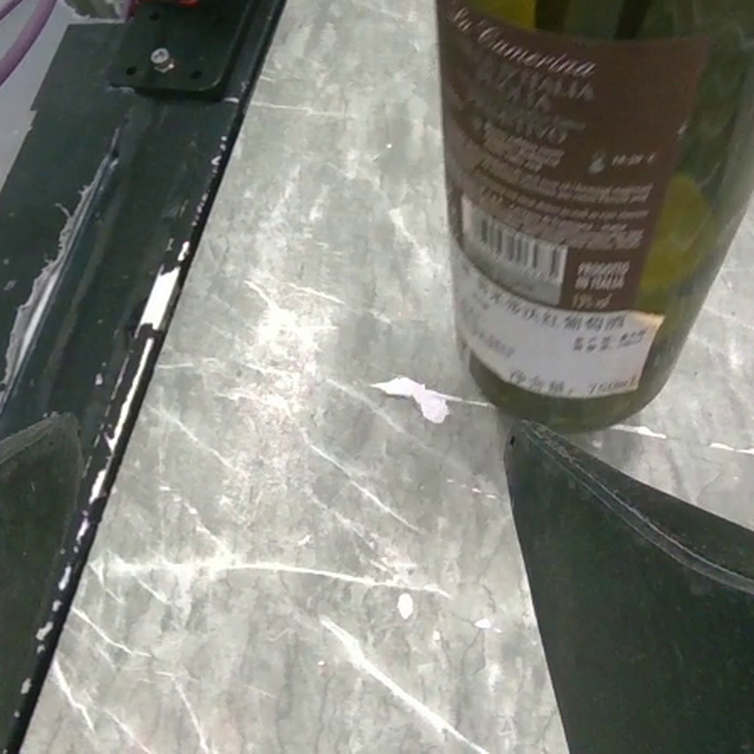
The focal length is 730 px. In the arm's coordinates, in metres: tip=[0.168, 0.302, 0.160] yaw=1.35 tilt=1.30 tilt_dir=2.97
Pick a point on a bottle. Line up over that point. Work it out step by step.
Bottle: at (627, 52)
Where the gripper would land: (377, 554)
Error right in the picture ≈ 0.066 m
Error up in the picture ≈ 0.050 m
Picture right, in the arm's axes = (cos(yaw), sin(yaw)) = (cos(1.35), sin(1.35)) = (0.219, 0.976)
Picture up, in the arm's axes = (-sin(yaw), cos(yaw)) = (-0.976, 0.219)
Move = error right × picture right + error up × picture up = 0.066 × (0.219, 0.976) + 0.050 × (-0.976, 0.219) = (-0.034, 0.075) m
Target = tip + move = (0.168, 0.302) + (-0.034, 0.075) = (0.134, 0.377) m
Distance to move = √((-0.034)² + 0.075²) = 0.082 m
Already lined up (within 0.02 m)? 0.082 ≥ 0.02, so no
